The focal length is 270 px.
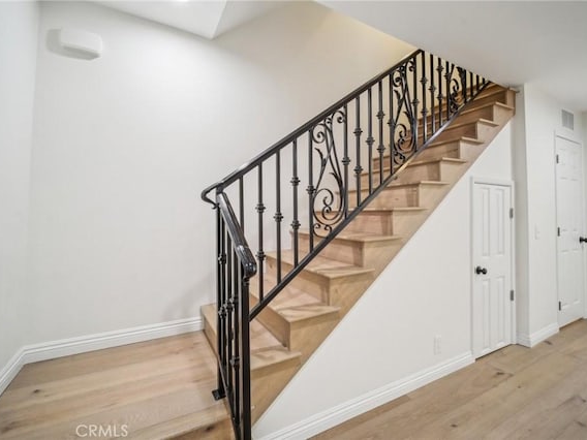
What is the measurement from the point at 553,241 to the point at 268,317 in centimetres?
327

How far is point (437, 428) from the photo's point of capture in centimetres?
169

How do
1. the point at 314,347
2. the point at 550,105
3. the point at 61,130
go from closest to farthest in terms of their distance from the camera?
the point at 314,347, the point at 61,130, the point at 550,105

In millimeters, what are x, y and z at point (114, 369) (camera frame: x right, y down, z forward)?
(-1253, 1040, 1859)

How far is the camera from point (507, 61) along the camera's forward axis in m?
2.30

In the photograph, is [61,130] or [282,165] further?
[282,165]

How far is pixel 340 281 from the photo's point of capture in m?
1.73

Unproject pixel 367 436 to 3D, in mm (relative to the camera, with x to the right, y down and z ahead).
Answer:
(428, 1265, 1614)

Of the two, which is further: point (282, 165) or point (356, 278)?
point (282, 165)

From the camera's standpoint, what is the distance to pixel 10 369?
5.60ft

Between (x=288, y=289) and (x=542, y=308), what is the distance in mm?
2780

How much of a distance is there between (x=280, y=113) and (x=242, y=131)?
1.69 ft

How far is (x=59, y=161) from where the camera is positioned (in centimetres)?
202

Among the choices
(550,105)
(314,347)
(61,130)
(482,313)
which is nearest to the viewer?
(314,347)

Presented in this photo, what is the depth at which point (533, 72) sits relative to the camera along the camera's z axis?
250 cm

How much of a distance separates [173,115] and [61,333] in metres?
1.98

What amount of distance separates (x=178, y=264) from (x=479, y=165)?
2865 millimetres

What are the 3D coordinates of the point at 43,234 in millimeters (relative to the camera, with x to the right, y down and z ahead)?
(-1876, 112, 1982)

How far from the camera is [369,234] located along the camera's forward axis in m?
2.16

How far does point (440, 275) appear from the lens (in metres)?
2.22

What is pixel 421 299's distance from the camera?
209cm

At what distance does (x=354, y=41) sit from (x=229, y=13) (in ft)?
5.99

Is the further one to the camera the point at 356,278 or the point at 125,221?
the point at 125,221
